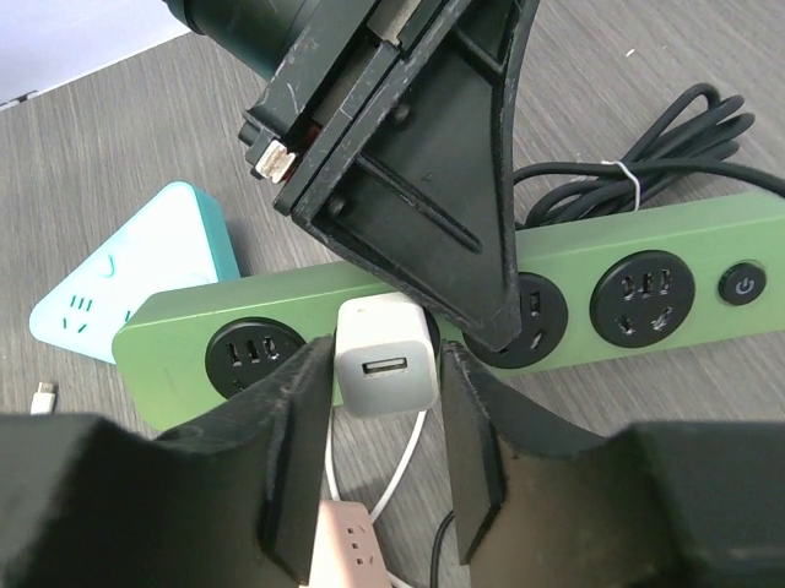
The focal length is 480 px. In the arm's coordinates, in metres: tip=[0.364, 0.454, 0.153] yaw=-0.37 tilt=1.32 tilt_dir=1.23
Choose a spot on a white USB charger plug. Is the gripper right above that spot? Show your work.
White USB charger plug: at (385, 360)
Spot straight below the gripper: (385, 351)
Gap right in the image ≈ 0.002 m
Gap up in the image ≈ -0.007 m
Image right, in the arm's axes = (cos(yaw), sin(yaw)) = (cos(-0.37), sin(-0.37)) = (0.932, -0.362)
Image up, in the arm's axes = (-sin(yaw), cos(yaw)) = (0.362, 0.932)
Move = gap right × image right + gap up × image up = 0.002 × (0.932, -0.362) + (-0.007) × (0.362, 0.932) = (-0.001, -0.007) m
Goal = tip + move = (0.364, 0.454) + (-0.001, -0.007) = (0.363, 0.447) m
Distance to move = √((-0.001)² + (-0.007)²) = 0.007 m
Lined up (within 0.02 m)? 0.007 < 0.02, so yes
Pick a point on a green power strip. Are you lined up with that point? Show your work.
Green power strip: at (718, 233)
Spot straight below the gripper: (385, 351)
Gap right in the image ≈ 0.110 m
Gap up in the image ≈ 0.038 m
Image right, in the arm's axes = (cos(yaw), sin(yaw)) = (cos(-0.37), sin(-0.37)) = (0.932, -0.362)
Image up, in the arm's axes = (-sin(yaw), cos(yaw)) = (0.362, 0.932)
Move = gap right × image right + gap up × image up = 0.110 × (0.932, -0.362) + 0.038 × (0.362, 0.932) = (0.116, -0.004) m
Goal = tip + move = (0.364, 0.454) + (0.116, -0.004) = (0.480, 0.450) m
Distance to move = √(0.116² + (-0.004)²) = 0.116 m
Lined up (within 0.02 m)? 0.116 ≥ 0.02, so no
